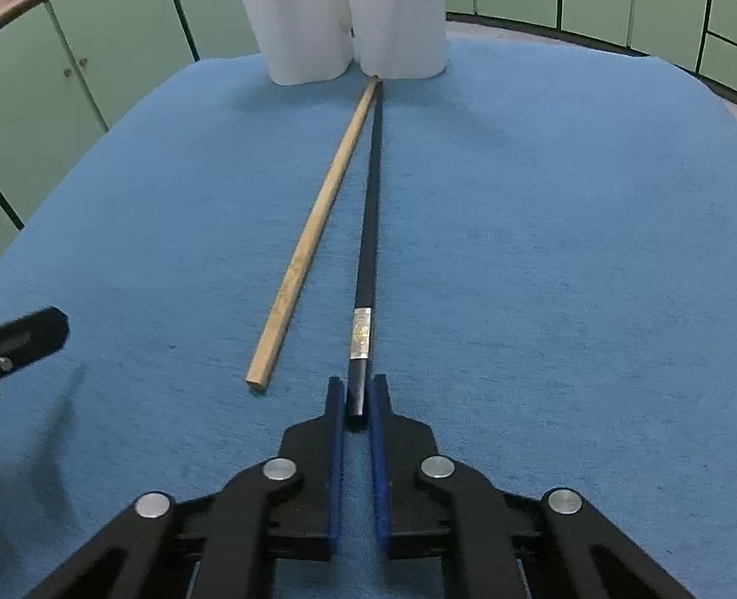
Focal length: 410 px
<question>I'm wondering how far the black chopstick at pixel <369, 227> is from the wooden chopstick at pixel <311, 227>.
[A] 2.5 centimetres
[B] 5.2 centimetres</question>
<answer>[A] 2.5 centimetres</answer>
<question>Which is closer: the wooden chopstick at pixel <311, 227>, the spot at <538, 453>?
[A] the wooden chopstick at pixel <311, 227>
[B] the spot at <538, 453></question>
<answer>[B] the spot at <538, 453></answer>
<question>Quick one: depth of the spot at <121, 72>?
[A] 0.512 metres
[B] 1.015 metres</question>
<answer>[B] 1.015 metres</answer>
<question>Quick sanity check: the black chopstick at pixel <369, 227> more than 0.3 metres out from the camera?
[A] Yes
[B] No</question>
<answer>[B] No</answer>
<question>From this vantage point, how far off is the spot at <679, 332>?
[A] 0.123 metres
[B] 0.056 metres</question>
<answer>[A] 0.123 metres</answer>
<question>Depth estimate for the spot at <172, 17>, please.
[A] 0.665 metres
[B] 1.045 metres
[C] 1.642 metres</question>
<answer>[B] 1.045 metres</answer>
